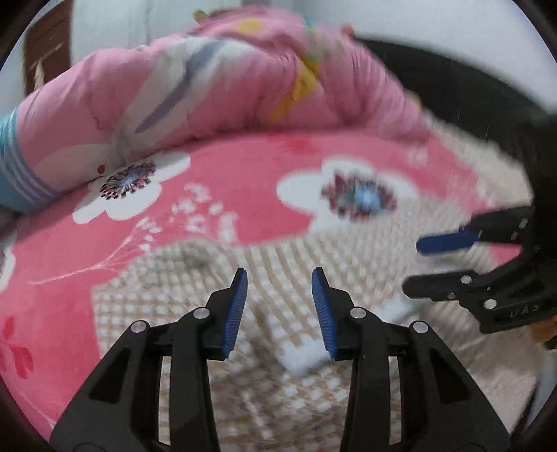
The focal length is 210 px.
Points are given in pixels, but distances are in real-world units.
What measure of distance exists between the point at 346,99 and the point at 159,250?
54.2cm

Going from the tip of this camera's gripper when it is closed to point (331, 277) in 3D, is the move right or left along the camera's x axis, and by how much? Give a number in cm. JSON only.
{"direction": "right", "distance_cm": 4.0}

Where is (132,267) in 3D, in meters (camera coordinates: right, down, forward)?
(-0.135, 0.042, 0.158)

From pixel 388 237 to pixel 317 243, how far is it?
0.242ft

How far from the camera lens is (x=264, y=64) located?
1.146 ft

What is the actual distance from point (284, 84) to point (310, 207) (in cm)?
28.9

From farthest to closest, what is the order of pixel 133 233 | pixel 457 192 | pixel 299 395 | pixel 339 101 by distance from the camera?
1. pixel 339 101
2. pixel 457 192
3. pixel 133 233
4. pixel 299 395

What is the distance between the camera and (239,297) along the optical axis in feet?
0.32

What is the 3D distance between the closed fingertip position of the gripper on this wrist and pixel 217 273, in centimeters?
5.7

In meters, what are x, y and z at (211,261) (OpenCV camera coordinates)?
(-0.055, 0.033, 0.165)

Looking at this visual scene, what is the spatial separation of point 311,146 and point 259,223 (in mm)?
245

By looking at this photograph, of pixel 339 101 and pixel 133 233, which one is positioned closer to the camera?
pixel 133 233

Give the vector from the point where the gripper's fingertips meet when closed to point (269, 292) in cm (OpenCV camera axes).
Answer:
(-0.7, 1.6, 1.6)

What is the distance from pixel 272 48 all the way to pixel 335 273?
1.520 ft

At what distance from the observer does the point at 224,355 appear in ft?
0.20

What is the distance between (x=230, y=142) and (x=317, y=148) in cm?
18.1

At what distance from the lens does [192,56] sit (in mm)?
297

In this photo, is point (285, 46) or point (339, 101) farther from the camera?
point (339, 101)

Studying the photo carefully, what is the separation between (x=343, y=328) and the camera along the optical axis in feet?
0.23

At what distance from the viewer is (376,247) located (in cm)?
18.2

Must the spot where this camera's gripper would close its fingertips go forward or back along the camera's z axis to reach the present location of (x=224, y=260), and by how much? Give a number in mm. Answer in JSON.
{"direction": "forward", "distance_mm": 34}

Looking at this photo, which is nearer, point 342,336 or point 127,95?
point 342,336

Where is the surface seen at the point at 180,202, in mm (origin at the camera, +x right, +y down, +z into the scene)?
(-141, -26, 279)

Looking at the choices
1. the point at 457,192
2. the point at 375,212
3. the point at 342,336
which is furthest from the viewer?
the point at 457,192

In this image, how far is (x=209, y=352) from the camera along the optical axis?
6.1cm

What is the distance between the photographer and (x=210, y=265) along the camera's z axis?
0.538 feet

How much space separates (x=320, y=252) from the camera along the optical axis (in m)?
0.17
